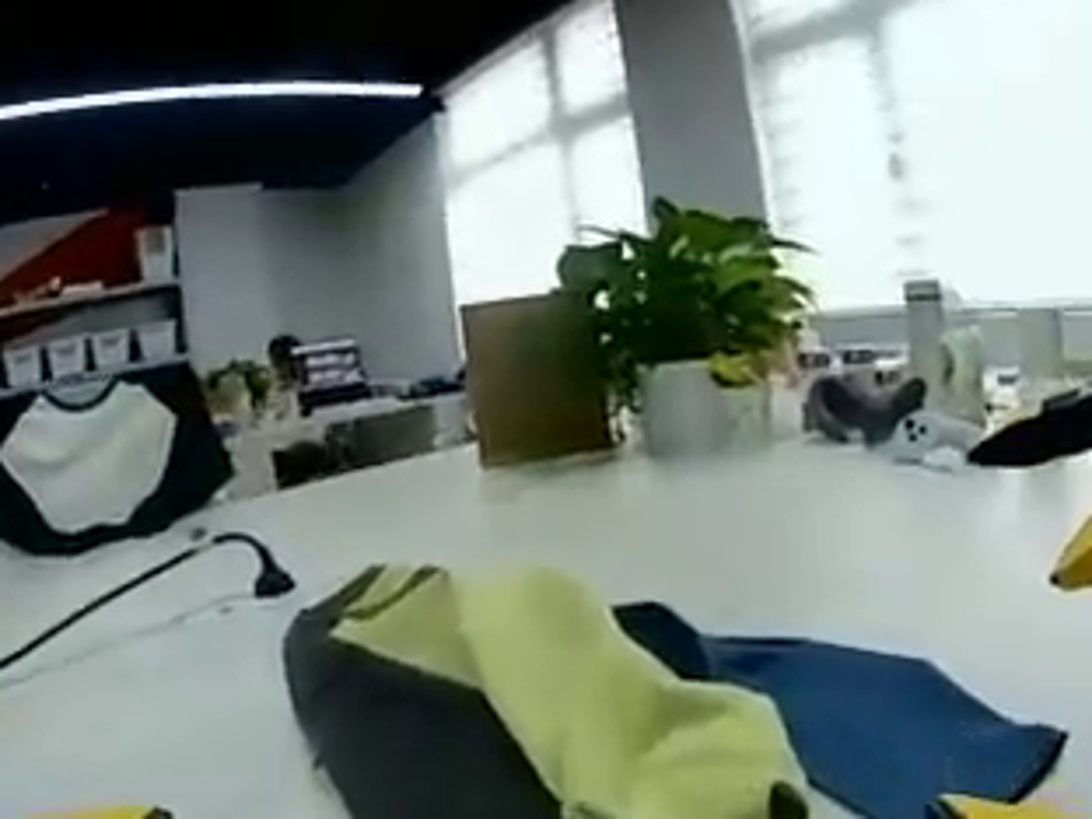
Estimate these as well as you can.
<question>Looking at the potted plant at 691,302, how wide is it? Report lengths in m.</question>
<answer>0.307 meters</answer>
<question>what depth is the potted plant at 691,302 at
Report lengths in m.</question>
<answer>0.976 meters</answer>
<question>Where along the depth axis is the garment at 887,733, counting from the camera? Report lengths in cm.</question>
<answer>27.4 centimeters</answer>
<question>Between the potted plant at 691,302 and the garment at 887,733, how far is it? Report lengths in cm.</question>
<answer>78.9 centimeters</answer>
